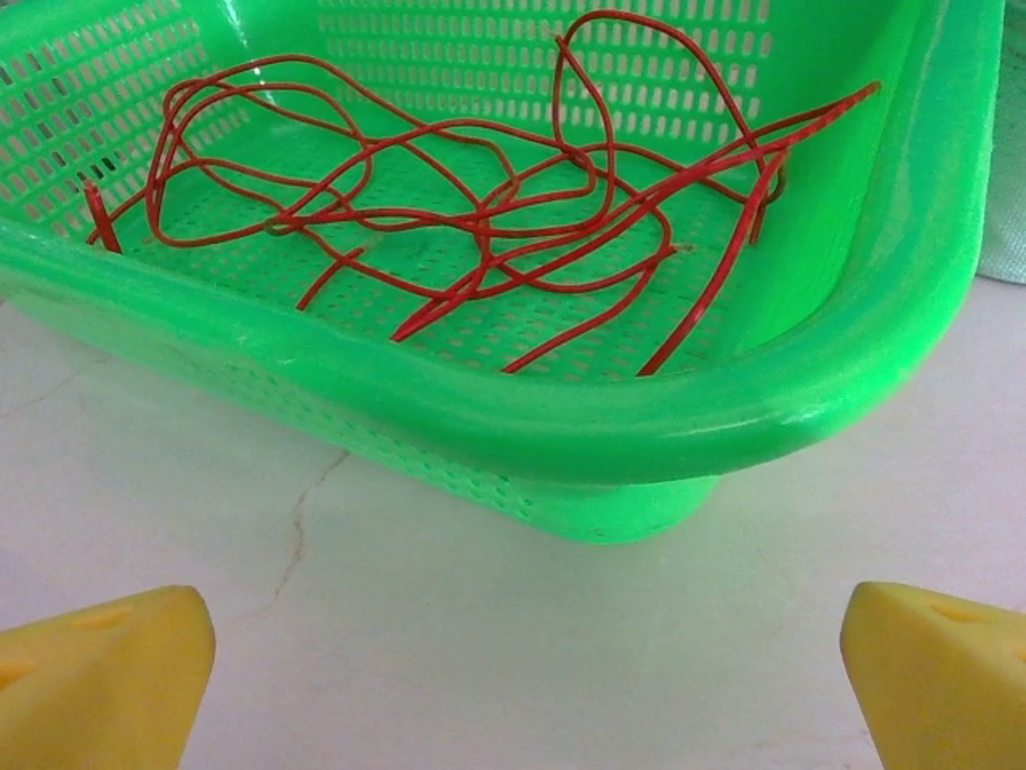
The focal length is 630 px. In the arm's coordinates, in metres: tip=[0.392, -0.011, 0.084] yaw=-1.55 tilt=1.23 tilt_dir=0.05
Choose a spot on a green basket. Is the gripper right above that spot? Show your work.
Green basket: at (589, 449)
Going straight down, the gripper lands at: (556, 752)
Gap right in the image ≈ 0.011 m
Gap up in the image ≈ 0.013 m
Image right, in the arm's axes = (cos(yaw), sin(yaw)) = (cos(-1.55), sin(-1.55)) = (0.021, -1.000)
Image up, in the arm's axes = (-sin(yaw), cos(yaw)) = (1.000, 0.021)
Move = gap right × image right + gap up × image up = 0.011 × (0.021, -1.000) + 0.013 × (1.000, 0.021) = (0.013, -0.011) m
Goal = tip + move = (0.392, -0.011) + (0.013, -0.011) = (0.405, -0.022) m
Distance to move = √(0.013² + (-0.011)²) = 0.017 m
Lined up (within 0.02 m)? 0.017 < 0.02, so yes
